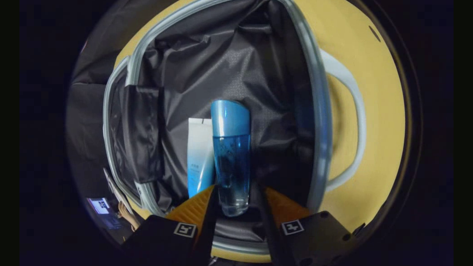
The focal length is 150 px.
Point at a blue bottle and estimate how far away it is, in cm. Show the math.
Position in the image: (231, 115)
Edges: (214, 158), (249, 158)
Span in the image = 249 − 214 = 35 px
True span ≈ 3.3 cm
Distance = focal length × true span ÷ span in the image = 150 × 3.3 ÷ 35 = 14.1 cm
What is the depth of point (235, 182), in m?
0.140
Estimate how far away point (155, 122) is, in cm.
21.6
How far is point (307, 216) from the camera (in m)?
0.077
